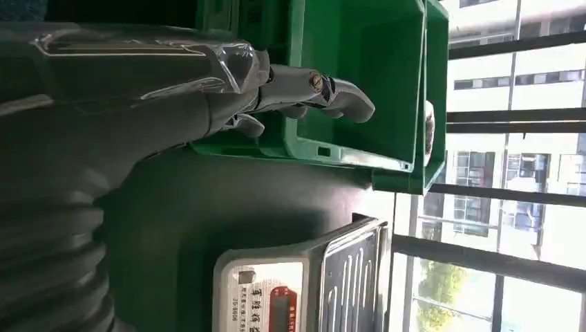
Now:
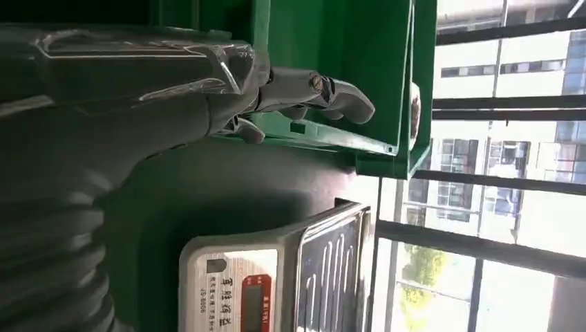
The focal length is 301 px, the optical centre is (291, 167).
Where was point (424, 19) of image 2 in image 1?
[436, 39]
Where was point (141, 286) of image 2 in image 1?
[179, 295]
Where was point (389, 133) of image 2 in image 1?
[405, 150]
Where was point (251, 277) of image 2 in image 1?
[279, 289]
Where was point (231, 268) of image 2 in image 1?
[261, 279]
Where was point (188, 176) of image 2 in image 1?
[221, 194]
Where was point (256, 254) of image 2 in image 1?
[283, 266]
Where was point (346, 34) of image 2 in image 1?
[362, 57]
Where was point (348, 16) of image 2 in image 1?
[363, 40]
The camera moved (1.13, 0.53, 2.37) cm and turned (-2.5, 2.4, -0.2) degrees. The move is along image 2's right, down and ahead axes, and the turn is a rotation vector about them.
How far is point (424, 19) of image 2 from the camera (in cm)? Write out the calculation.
Match in image 1: (436, 39)
Lens distortion: small
With the camera's turn undone = (436, 39) rotated by (2.5, -2.4, 0.2) degrees = (424, 26)
Parallax in y = 26 - 19 = 7 px, too small to triangulate
Estimated depth ~ 67.2 cm
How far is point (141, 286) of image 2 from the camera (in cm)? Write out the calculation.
Match in image 1: (179, 295)
Lens distortion: small
With the camera's turn undone = (179, 295) rotated by (2.5, -2.4, 0.2) degrees = (166, 281)
Parallax in x = 166 - 141 = 25 px
Pixels from centre = 166 - 291 = -125 px
Depth = (focal length * move right - pixels from centre * move ahead) / parallax = (301 * 1.13 - (-125) * 2.37) / 25 = (340.13 - (-296.25)) / 25 = 636.38 / 25 = 25.5 cm
